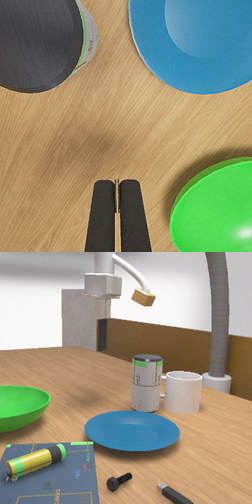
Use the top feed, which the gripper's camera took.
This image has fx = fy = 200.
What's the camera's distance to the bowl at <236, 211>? Around 317 mm
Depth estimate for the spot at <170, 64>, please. Around 216 mm
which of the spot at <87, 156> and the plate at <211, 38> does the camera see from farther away The spot at <87, 156>
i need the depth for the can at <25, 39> Around 100 mm
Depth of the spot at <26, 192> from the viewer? Around 286 mm
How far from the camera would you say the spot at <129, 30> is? Around 212 mm
